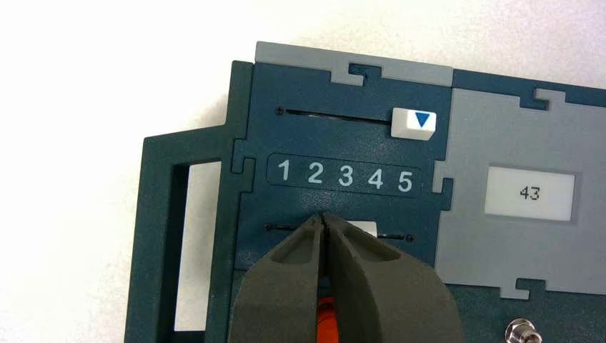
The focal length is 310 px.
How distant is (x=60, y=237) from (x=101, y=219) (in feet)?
0.104

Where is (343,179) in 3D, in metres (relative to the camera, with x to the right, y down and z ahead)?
(0.020, 0.003, 0.150)

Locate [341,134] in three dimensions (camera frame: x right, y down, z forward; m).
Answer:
(0.019, -0.019, 0.149)

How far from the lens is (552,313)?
161 millimetres

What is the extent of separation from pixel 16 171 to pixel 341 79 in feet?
0.777

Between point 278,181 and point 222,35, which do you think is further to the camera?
point 222,35

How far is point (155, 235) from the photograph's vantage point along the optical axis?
0.474 ft

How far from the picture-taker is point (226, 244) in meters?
0.146

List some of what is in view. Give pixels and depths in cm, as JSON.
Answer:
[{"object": "small display", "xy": [530, 194], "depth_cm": 16.0}, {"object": "twin white cap", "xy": [413, 123], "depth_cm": 13.7}]

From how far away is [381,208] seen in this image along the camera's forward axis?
15.2 cm

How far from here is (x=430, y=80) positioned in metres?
0.153

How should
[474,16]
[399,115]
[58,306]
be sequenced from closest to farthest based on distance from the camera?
[399,115], [58,306], [474,16]

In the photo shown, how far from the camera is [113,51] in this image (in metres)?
0.222

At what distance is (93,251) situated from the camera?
0.734 feet

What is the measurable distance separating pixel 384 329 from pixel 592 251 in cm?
16.4

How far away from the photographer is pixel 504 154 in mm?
158

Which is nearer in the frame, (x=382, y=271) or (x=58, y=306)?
(x=382, y=271)

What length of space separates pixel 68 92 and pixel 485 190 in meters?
0.277
